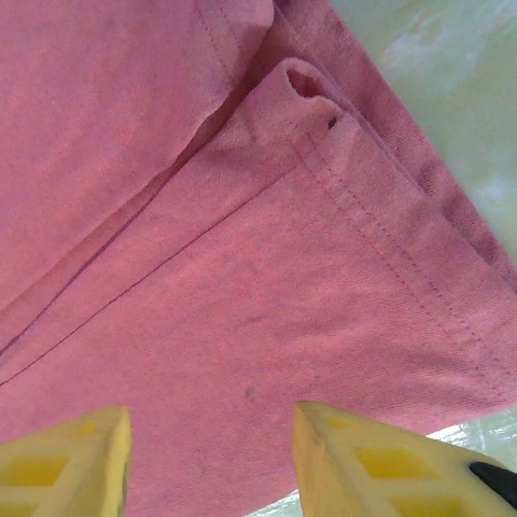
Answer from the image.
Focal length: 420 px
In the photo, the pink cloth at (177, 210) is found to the left of the gripper.
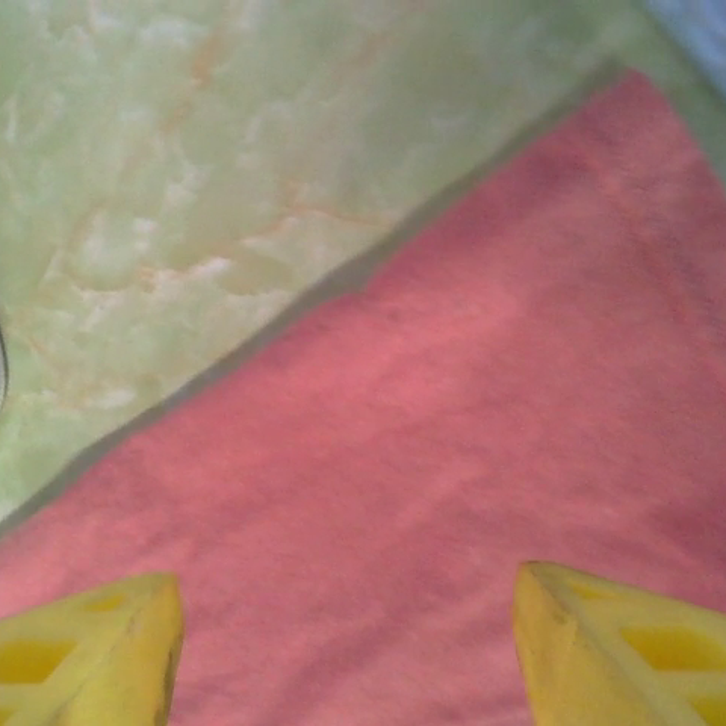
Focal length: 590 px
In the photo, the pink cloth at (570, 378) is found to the right of the gripper.
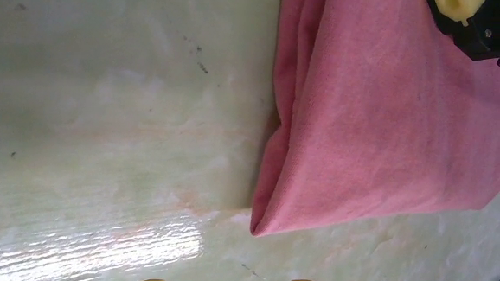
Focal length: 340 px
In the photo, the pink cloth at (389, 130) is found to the right of the gripper.
